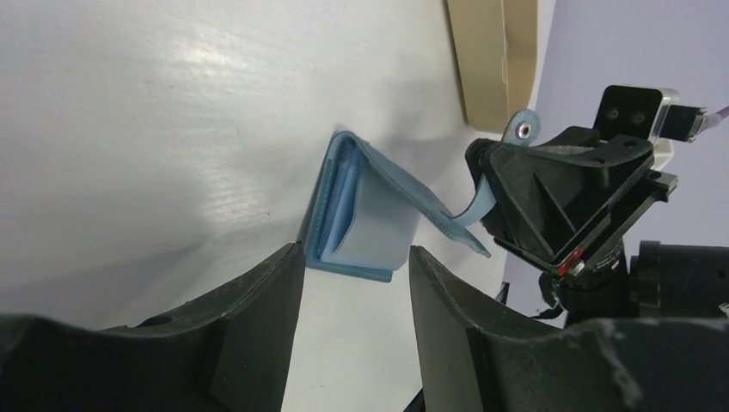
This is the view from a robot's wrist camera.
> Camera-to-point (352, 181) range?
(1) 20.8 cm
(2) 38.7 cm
1
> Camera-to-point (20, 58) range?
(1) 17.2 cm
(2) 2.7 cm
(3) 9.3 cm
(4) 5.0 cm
3
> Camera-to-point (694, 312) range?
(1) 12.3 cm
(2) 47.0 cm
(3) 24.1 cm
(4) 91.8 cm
3
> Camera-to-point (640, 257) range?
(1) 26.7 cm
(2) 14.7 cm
1
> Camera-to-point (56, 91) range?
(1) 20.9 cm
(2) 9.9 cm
2
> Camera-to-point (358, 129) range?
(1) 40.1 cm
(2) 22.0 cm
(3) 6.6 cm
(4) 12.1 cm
2
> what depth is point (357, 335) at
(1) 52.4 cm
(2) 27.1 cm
2
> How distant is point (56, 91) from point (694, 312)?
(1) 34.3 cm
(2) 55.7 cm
1
